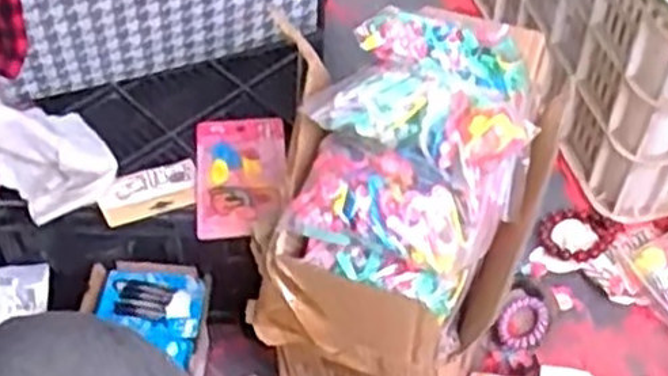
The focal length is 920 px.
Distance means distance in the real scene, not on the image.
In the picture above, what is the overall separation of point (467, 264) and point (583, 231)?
0.39 metres

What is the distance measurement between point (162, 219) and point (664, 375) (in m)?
0.52

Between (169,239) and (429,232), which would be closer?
(429,232)

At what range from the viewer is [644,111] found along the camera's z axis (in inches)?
36.06

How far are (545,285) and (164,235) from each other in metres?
0.41

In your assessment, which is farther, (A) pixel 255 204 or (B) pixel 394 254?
(A) pixel 255 204

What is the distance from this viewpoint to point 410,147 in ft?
2.25

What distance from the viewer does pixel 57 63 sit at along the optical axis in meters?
0.85

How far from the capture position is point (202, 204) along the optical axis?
796mm

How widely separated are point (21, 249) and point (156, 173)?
0.464ft

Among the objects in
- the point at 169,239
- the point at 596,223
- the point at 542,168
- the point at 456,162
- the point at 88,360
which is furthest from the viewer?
the point at 596,223

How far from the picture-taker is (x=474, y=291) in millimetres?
696

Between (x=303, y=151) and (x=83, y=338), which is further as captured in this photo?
(x=303, y=151)

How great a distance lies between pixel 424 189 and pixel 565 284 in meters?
0.36

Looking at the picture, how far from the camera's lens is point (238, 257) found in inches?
33.25

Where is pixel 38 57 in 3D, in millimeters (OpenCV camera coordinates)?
(-265, -117, 832)

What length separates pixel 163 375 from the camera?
39.3 cm

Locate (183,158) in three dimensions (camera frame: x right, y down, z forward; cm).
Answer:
(-14.0, -2.8, 86.0)

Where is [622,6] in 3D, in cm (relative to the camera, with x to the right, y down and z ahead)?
(28.3, -17.8, 90.1)

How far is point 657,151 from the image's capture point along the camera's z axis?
3.114 ft

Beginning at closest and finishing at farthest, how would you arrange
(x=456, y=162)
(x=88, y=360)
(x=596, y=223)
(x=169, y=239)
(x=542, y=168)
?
(x=88, y=360) → (x=456, y=162) → (x=542, y=168) → (x=169, y=239) → (x=596, y=223)

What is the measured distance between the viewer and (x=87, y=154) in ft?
2.62

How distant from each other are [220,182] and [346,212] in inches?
7.26
